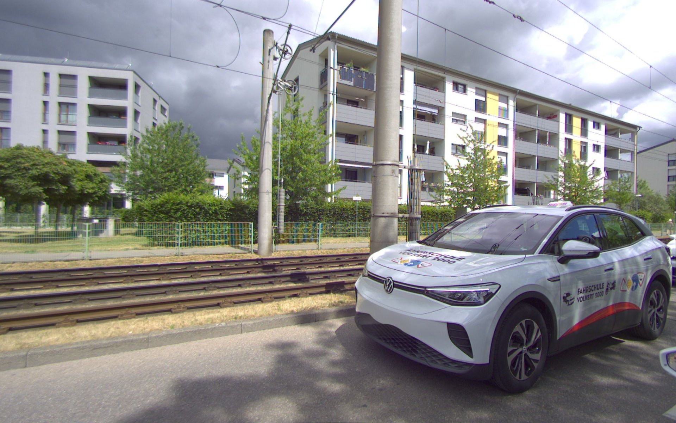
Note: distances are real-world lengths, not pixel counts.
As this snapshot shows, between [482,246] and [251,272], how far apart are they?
22.8ft

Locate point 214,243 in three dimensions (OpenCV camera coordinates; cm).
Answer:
(-442, 97, 1215)

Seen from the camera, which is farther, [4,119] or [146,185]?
[4,119]

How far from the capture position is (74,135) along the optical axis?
35.6m

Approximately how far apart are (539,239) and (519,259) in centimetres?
47

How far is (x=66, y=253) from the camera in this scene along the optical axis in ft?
34.8

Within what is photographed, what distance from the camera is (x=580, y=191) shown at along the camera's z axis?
3245cm

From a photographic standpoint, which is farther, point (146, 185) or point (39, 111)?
point (39, 111)

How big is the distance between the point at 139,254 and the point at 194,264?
239 centimetres

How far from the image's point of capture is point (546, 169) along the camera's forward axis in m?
39.8

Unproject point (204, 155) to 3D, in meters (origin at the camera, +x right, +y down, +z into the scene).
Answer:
(-9.28, -3.81, 23.55)

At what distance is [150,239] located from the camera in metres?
13.7

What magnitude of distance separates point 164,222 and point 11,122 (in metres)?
34.6

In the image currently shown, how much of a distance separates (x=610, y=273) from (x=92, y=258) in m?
12.3

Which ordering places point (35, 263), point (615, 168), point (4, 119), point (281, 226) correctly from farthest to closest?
point (615, 168)
point (4, 119)
point (281, 226)
point (35, 263)

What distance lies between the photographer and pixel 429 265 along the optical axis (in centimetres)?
315

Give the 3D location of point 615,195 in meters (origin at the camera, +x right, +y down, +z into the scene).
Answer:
(30.38, -2.01, 38.27)

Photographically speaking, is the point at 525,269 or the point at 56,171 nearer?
the point at 525,269

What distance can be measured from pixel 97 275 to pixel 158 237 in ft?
20.2

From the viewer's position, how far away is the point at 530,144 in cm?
3693

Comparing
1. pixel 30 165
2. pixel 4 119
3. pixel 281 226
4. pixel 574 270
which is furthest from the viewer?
pixel 4 119

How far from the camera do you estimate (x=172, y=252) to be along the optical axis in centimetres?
1155

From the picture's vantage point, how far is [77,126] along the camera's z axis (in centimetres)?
3564
